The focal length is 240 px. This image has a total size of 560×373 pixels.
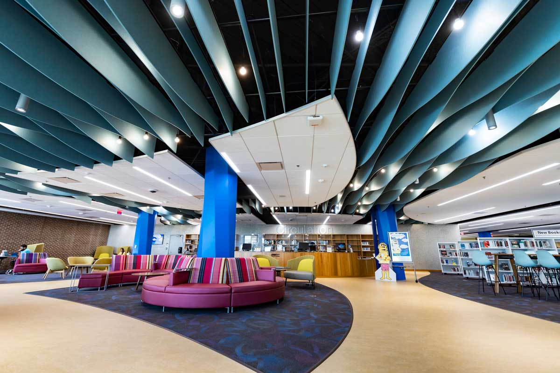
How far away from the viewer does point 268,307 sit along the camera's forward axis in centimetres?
452

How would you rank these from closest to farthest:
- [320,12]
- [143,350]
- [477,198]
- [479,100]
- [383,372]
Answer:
[383,372] < [143,350] < [320,12] < [479,100] < [477,198]

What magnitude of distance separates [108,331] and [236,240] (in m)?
12.8

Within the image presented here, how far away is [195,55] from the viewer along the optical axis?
2.82 metres

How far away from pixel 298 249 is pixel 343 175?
6.32 metres

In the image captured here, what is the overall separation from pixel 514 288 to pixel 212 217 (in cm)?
937

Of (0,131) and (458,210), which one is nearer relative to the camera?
(0,131)

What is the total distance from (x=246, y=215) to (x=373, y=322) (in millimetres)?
10026

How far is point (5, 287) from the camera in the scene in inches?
263

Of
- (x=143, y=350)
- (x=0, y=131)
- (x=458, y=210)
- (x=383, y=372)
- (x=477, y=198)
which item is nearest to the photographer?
(x=383, y=372)

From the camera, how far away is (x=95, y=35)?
262cm

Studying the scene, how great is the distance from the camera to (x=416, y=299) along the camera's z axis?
5504mm

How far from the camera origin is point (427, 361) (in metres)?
2.24

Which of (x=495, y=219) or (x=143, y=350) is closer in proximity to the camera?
(x=143, y=350)

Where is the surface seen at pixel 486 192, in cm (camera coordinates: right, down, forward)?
(682, 21, 784)

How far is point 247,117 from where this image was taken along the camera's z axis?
4.09 meters

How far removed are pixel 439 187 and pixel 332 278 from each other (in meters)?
5.79

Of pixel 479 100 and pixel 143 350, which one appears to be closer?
pixel 143 350

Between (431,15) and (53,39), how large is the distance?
14.4ft

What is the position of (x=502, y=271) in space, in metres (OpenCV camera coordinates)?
(7.76, 2.97, 8.27)

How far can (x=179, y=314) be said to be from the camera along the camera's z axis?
399 centimetres

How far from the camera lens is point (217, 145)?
4.75 m

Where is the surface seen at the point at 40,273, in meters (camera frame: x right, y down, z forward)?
(-10.89, 3.98, 10.78)
